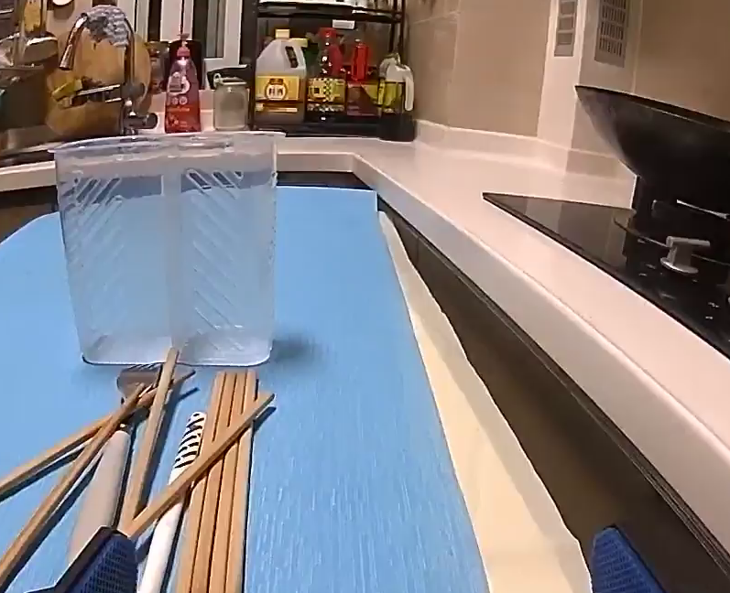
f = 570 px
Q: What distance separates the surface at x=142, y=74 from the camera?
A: 53.0 inches
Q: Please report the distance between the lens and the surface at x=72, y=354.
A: 15.0 inches
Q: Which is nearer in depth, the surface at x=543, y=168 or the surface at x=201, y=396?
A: the surface at x=201, y=396
